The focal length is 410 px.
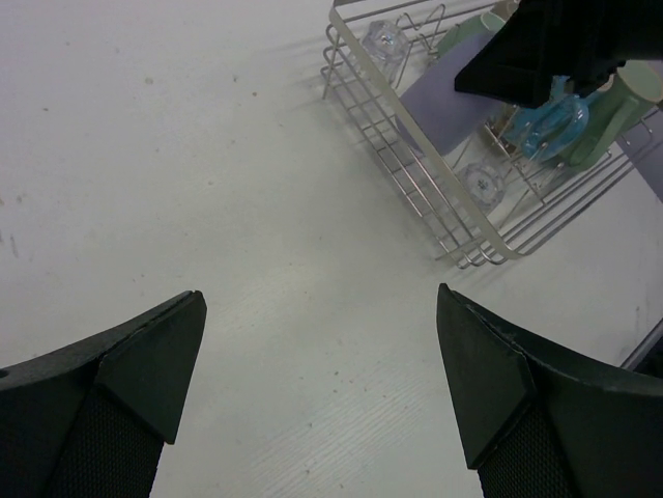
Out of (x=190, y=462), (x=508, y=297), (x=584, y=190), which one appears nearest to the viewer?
(x=190, y=462)

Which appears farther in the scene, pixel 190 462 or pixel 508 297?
pixel 508 297

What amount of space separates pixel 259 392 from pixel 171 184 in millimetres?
210

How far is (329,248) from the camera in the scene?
0.416 metres

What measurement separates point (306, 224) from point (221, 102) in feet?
0.534

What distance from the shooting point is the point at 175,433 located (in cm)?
12.6

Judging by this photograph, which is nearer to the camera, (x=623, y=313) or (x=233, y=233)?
(x=233, y=233)

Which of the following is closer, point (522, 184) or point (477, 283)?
point (477, 283)

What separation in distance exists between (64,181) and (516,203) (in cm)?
50.3

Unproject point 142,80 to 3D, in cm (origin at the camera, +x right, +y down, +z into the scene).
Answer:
(-20.0, -17.6, 40.9)

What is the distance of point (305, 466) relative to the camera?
0.338 m

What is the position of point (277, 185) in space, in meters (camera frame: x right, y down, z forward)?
(-0.063, -0.069, 0.420)

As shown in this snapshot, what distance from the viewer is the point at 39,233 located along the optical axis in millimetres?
331

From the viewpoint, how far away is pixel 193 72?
433 mm

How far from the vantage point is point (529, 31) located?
10.61 inches

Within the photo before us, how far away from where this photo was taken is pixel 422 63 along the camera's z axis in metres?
0.557

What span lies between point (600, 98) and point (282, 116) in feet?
1.256

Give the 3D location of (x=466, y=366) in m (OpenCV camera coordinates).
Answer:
(0.039, 0.035, 0.122)

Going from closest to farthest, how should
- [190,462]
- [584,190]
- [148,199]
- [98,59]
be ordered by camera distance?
[190,462] < [148,199] < [98,59] < [584,190]

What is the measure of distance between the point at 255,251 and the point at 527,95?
263mm

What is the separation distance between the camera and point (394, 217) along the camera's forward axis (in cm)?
45.6

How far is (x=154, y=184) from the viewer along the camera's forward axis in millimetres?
377

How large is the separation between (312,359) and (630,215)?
1.787ft
